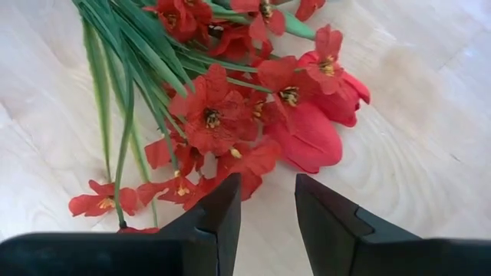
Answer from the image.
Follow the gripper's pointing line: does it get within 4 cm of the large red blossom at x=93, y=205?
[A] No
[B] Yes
[A]
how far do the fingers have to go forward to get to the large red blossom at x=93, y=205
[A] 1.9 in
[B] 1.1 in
[B]
